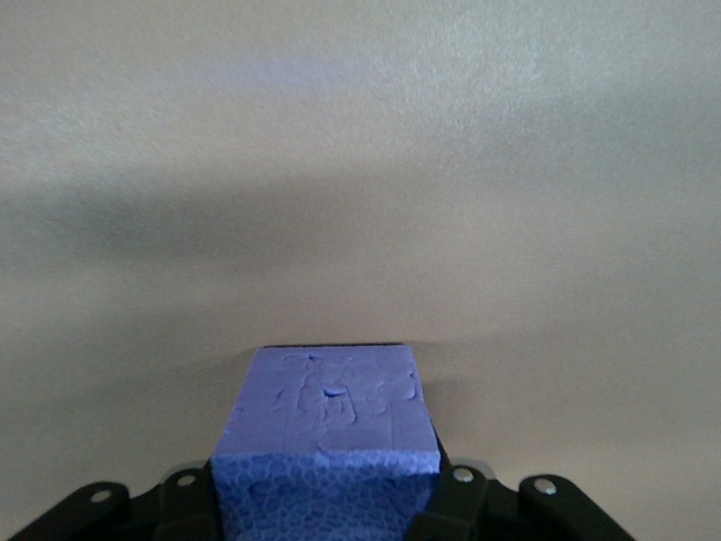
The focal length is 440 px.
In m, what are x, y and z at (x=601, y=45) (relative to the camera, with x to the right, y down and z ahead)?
(0.080, -0.076, 0.144)

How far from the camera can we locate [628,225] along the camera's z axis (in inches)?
6.37

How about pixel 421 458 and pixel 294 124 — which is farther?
pixel 294 124

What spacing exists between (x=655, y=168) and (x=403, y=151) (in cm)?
9.2

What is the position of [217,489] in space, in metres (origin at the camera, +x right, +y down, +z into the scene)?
(-0.038, 0.057, 0.113)

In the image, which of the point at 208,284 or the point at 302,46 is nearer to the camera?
the point at 302,46

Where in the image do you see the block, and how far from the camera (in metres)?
(328, 427), 0.118 metres

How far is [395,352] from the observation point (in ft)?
0.537

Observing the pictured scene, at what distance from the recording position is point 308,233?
0.517 feet

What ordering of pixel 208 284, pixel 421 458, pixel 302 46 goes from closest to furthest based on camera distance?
pixel 421 458 → pixel 302 46 → pixel 208 284

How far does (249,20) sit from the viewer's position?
0.138m

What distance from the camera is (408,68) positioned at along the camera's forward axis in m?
0.144

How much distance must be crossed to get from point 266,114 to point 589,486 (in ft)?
0.677

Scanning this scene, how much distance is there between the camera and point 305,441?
0.369 ft

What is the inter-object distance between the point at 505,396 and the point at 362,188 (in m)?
0.103

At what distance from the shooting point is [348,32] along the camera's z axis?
0.140 metres

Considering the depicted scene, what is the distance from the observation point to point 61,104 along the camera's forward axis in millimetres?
142

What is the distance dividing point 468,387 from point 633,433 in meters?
0.079
